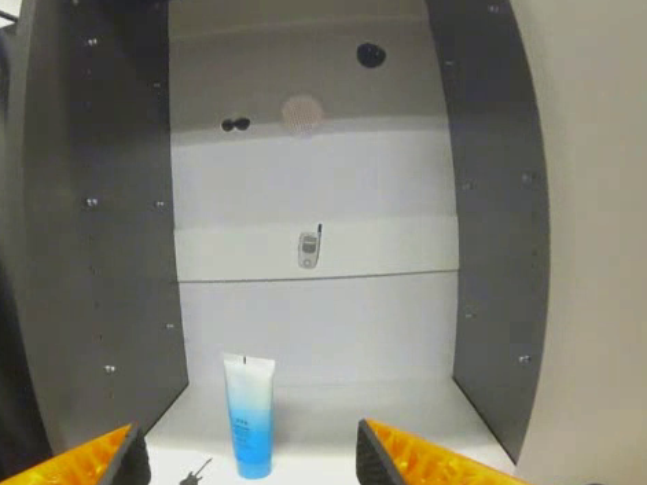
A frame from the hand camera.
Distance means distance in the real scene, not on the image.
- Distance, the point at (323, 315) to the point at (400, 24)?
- 45.0 cm
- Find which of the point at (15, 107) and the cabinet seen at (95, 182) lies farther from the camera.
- The cabinet seen at (95, 182)
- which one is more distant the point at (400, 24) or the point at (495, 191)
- The point at (400, 24)
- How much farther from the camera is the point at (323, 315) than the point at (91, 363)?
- 23.5 cm
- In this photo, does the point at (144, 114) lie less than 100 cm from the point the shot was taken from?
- Yes
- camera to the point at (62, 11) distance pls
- 27.5 cm
